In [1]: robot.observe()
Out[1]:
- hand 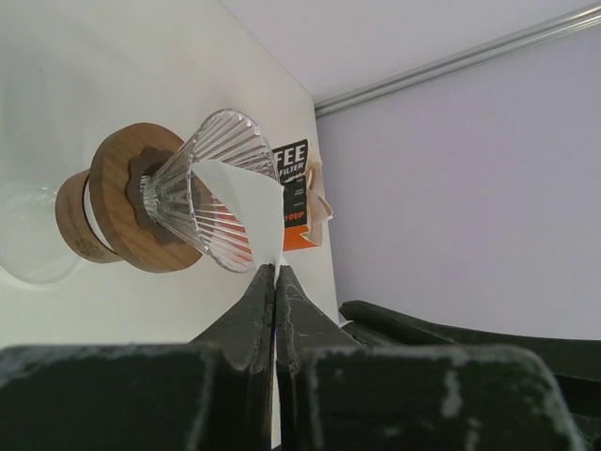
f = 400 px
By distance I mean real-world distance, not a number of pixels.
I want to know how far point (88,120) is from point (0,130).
3.5 inches.
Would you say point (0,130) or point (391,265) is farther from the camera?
Point (391,265).
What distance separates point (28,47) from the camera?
13.6 inches.
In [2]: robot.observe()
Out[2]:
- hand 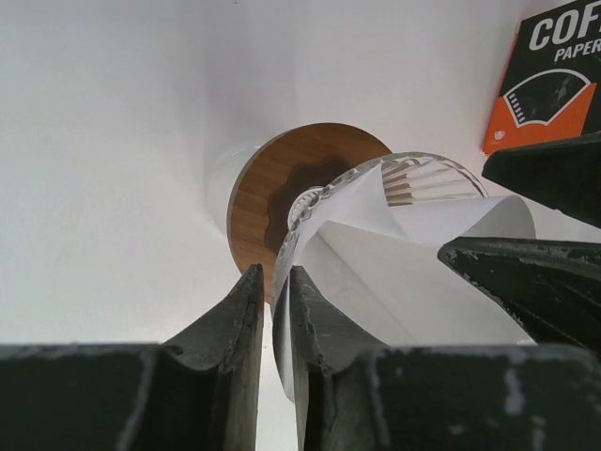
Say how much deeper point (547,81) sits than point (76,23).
3.3 inches.
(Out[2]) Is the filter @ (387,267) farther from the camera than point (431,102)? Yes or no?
No.
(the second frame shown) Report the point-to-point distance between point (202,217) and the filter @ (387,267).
7.7 inches.
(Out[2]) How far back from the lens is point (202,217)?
12.8 inches.
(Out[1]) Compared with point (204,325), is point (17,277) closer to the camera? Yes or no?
Yes.
